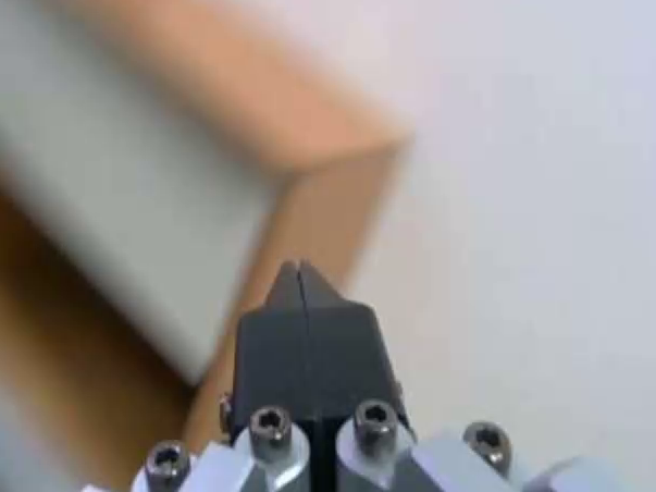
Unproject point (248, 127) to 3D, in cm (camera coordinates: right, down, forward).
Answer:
(-6.0, -6.6, 39.3)

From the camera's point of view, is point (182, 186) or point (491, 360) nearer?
point (182, 186)

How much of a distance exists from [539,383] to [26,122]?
2.103ft

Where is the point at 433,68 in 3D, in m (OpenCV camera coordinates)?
(0.130, -0.168, 0.688)

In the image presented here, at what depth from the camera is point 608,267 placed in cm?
65.2

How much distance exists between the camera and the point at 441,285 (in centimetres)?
73.1

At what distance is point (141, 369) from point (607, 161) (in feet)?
1.992

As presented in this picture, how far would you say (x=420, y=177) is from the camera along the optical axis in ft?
2.353

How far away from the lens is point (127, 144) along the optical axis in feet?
1.491

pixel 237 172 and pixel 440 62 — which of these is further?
pixel 440 62

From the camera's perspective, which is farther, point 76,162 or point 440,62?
point 440,62

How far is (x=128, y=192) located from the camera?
464 mm

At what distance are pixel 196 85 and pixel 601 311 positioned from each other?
0.515m

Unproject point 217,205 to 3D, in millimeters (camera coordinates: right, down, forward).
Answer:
(-92, -25, 430)

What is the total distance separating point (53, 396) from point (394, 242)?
18.29 inches

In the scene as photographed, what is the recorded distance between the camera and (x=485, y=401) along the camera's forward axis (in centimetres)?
73.6

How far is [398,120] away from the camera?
2.344 ft

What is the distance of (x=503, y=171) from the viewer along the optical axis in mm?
677

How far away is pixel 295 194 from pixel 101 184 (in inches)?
7.83

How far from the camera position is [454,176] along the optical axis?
701 millimetres

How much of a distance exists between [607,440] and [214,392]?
0.496 meters
